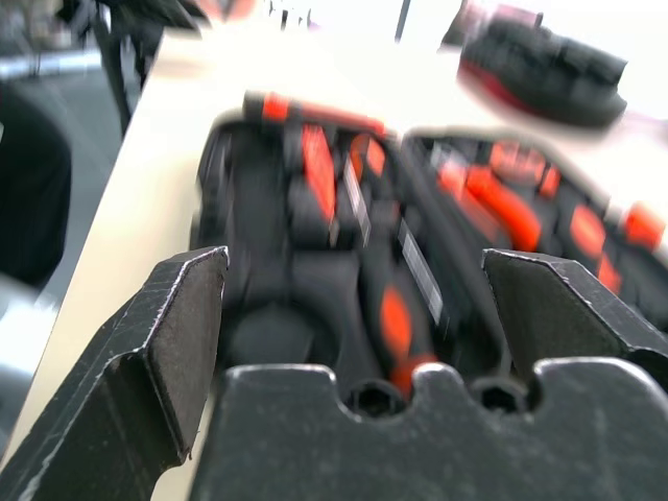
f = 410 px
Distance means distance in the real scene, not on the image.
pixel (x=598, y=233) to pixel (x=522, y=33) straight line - 408 mm
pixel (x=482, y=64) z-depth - 558 mm
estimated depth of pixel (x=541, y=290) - 78 mm
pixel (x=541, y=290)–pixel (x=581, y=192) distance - 280 mm
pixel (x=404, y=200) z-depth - 267 mm
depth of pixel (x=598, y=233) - 264 mm
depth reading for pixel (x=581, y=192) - 308 mm
